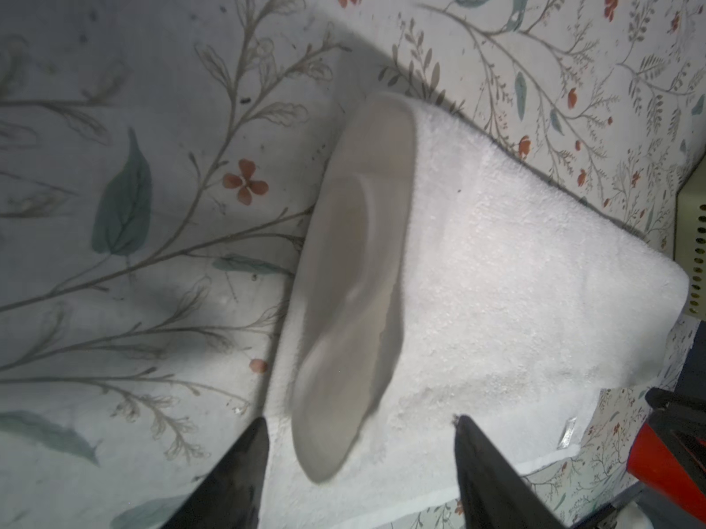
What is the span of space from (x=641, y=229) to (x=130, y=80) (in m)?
0.412

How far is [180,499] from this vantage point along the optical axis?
0.122m

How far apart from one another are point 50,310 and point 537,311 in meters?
0.227

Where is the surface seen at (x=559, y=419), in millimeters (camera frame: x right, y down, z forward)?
(187, 131, 263)

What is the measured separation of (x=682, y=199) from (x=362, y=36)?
1.341 ft

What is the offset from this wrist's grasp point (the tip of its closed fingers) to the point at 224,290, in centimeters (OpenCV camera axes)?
(-4.9, -4.2, 1.8)

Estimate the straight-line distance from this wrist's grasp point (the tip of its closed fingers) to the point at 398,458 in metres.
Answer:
0.094

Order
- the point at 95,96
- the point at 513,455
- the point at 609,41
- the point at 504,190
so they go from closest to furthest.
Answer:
the point at 95,96 < the point at 504,190 < the point at 609,41 < the point at 513,455

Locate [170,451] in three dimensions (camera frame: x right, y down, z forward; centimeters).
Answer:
(-6.9, 6.7, 11.5)

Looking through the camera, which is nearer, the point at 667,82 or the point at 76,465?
the point at 76,465

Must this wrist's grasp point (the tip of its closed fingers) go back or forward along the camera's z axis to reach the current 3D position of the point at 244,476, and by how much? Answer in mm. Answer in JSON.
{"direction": "back", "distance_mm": 18}

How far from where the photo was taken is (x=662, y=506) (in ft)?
1.888

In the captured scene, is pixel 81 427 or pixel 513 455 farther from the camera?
pixel 513 455

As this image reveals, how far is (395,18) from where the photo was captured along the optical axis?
0.119 m

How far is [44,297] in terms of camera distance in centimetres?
8.8

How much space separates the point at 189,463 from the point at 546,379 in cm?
23.0

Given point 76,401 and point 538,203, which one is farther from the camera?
point 538,203

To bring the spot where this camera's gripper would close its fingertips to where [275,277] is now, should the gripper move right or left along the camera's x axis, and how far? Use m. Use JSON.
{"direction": "left", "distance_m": 0.033}

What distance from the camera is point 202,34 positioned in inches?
3.60

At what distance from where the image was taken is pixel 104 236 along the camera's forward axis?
3.59 inches

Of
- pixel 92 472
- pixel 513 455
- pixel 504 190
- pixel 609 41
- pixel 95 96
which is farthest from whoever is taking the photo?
pixel 513 455

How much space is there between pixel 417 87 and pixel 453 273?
0.080 m

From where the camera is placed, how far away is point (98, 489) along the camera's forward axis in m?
0.106

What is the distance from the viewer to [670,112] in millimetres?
264

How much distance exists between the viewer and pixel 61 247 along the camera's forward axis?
8.7 centimetres

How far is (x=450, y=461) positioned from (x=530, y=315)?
0.103m

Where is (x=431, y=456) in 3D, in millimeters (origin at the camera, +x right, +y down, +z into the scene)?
(49, 111, 183)
